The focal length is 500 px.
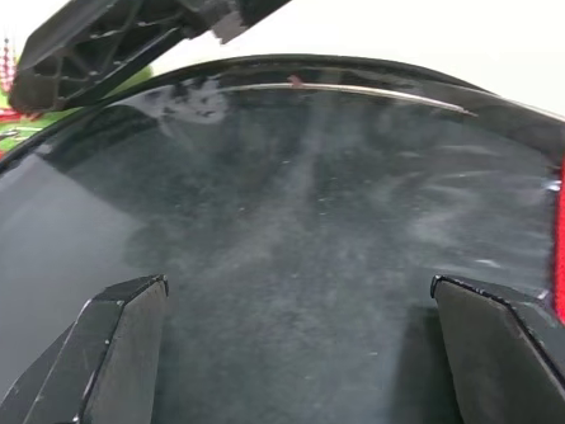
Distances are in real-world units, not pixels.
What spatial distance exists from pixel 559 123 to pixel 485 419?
111 mm

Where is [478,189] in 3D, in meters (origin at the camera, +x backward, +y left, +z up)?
(-0.144, -0.055, 0.006)

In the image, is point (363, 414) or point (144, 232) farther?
point (144, 232)

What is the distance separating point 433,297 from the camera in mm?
115

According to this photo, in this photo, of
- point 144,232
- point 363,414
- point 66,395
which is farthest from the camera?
point 144,232

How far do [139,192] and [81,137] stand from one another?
0.129 ft

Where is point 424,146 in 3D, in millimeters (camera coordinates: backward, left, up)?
(-160, -44, 20)

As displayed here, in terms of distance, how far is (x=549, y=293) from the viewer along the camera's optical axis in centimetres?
10.9

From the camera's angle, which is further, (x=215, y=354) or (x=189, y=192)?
(x=189, y=192)

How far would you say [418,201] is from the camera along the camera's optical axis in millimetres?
140

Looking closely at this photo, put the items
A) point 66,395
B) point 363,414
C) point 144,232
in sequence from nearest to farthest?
point 66,395 < point 363,414 < point 144,232

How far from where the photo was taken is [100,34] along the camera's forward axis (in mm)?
147

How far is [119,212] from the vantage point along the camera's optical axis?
0.145 meters

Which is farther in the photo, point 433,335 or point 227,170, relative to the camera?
point 227,170

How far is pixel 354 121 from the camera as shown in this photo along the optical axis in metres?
0.170

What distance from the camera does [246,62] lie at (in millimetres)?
193

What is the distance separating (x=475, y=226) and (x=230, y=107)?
92 millimetres

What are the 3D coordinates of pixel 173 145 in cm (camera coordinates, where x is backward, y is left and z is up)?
(-16.6, 3.6, 2.2)

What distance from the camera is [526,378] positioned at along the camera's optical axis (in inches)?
2.72

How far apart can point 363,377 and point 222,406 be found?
29mm

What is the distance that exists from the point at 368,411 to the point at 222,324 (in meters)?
0.037

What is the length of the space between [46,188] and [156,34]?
0.059 metres

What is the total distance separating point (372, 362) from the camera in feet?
0.337
